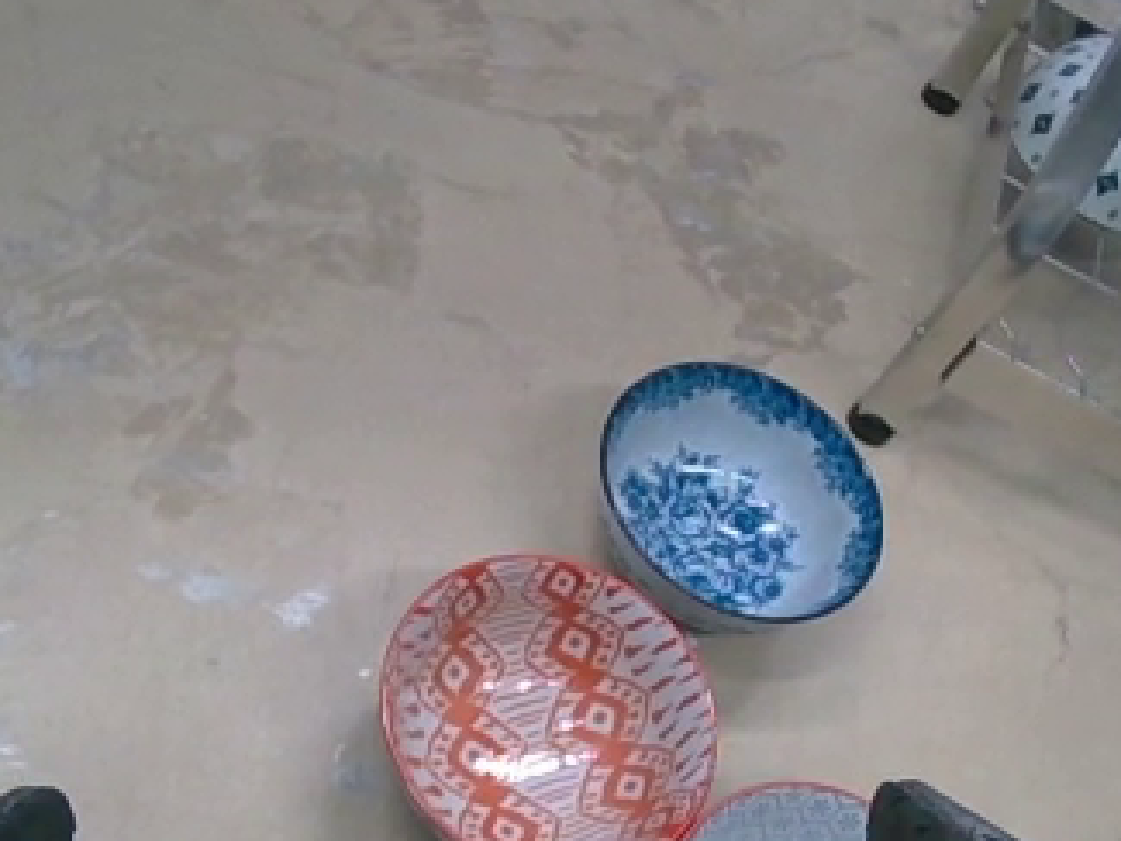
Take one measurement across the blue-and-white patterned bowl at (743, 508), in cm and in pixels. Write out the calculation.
Real size ≈ 11.0 cm
Edges: (605, 496), (877, 496)
Size in the image = 877 - 605 = 272 px
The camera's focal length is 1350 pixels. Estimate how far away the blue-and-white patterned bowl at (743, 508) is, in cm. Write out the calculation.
Depth = focal length × real size / size in the image = 1350 × 11.0 / 272 = 54.6 cm
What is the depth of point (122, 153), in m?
0.58
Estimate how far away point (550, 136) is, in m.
0.67
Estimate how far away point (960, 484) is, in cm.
63.5
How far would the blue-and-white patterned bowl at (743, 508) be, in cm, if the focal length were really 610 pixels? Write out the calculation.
Depth = focal length × real size / size in the image = 610 × 11.0 / 272 = 24.7 cm
